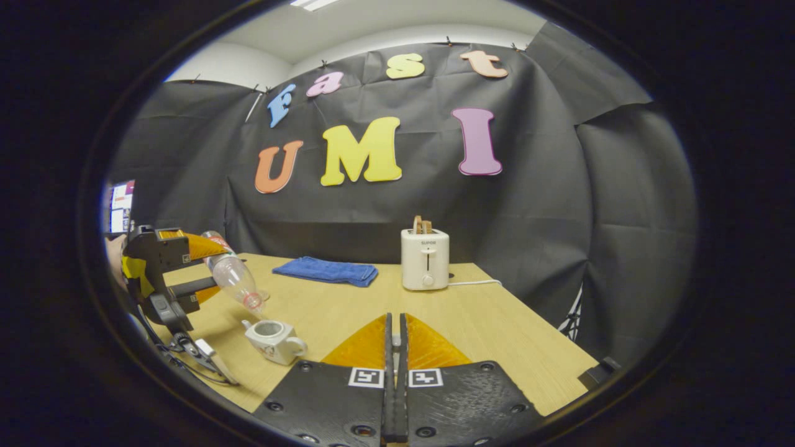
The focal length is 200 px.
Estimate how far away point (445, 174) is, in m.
0.654
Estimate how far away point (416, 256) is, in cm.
48.6
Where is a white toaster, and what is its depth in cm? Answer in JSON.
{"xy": [423, 247], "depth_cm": 48.0}
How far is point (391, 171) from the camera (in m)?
0.717
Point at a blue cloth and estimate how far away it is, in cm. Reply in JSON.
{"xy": [313, 269], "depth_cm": 61.8}
